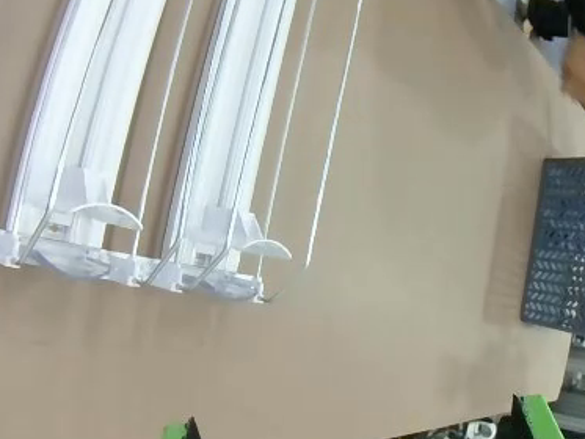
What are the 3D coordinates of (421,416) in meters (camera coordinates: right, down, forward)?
(0.159, 0.245, 0.664)

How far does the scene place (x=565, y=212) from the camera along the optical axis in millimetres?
839

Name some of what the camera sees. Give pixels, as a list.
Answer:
- white-and-clear dispenser [225,113]

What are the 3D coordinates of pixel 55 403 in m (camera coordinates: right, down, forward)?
(-0.159, 0.118, 0.341)

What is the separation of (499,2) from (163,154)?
0.618 metres

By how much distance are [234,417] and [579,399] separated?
8.635 feet

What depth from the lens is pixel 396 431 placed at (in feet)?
2.051

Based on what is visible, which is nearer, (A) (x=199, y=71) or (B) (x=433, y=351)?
(A) (x=199, y=71)

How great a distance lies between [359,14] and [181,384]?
1.229ft

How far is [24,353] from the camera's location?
32.6 cm

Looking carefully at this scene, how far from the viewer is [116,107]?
1.167 feet

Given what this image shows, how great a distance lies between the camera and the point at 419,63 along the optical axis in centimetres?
60.4

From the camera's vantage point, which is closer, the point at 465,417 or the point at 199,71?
the point at 199,71

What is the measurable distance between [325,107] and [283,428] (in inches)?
11.59

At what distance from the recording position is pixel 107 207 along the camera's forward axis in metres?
0.310

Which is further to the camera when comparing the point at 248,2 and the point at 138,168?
the point at 248,2

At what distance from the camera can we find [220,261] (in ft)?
1.382

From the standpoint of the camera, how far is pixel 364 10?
53.1cm
